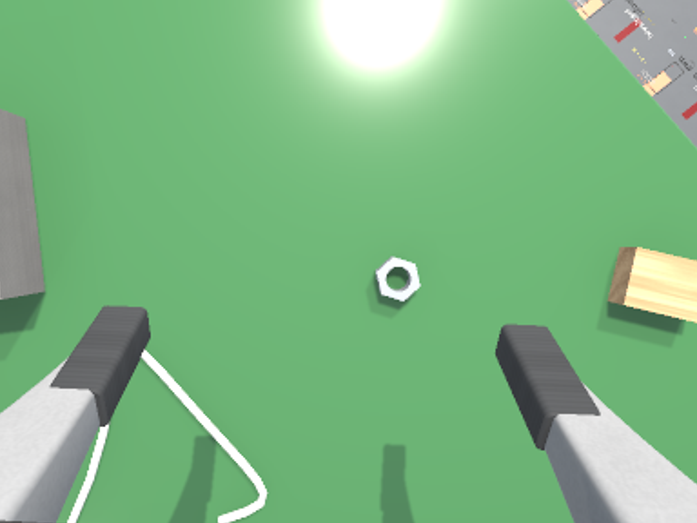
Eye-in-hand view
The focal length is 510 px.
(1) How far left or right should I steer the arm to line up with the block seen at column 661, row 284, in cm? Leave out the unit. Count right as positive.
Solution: 15.8
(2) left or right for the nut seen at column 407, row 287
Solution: right
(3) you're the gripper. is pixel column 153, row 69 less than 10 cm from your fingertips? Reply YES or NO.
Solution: NO.
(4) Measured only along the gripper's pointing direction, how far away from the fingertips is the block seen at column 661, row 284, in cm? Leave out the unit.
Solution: 11.3
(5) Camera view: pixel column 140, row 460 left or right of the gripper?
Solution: left
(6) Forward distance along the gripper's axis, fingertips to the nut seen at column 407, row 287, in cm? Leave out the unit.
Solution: 11.8
